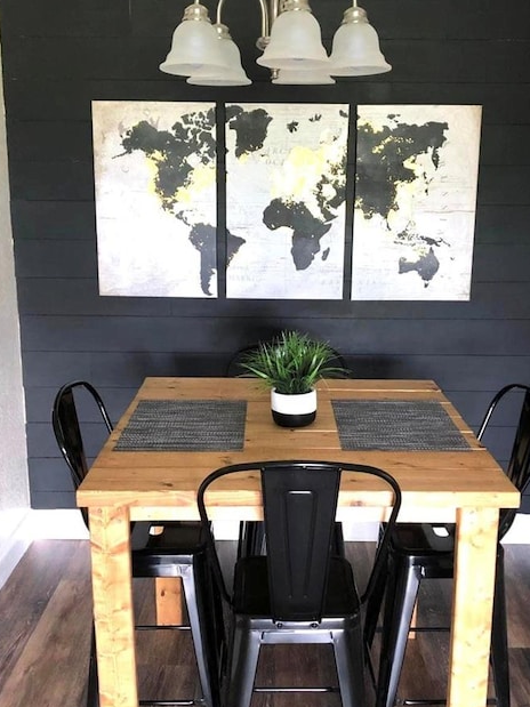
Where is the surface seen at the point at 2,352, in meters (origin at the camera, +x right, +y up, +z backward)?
(-1.04, 0.00, -2.81)

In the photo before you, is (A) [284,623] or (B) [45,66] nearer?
(A) [284,623]

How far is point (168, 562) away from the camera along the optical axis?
1.85m

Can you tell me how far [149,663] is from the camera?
228 cm

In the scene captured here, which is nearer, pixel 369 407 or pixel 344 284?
pixel 369 407

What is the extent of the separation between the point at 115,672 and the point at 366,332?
174 cm

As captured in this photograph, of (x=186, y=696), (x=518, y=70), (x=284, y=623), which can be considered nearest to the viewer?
(x=284, y=623)

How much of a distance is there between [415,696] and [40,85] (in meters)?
2.59

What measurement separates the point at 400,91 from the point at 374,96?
0.11 metres

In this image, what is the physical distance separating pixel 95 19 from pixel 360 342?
5.41ft

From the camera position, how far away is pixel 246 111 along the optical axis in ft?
9.15

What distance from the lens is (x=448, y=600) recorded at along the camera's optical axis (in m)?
2.67

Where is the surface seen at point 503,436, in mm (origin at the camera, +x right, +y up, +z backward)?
(1026, -359, -2981)

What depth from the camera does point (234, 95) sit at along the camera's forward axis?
278 cm

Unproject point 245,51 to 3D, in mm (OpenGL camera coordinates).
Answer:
(-77, 1175, -2738)

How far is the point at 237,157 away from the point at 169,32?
532 mm

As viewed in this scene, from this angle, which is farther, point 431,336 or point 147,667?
point 431,336

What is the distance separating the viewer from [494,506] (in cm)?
155

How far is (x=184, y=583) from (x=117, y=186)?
167 cm

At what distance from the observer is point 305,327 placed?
295 cm

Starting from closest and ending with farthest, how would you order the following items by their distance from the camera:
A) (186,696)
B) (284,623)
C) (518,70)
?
(284,623)
(186,696)
(518,70)

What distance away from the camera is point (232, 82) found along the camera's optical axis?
1.96 meters

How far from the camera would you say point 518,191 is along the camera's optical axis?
2808mm
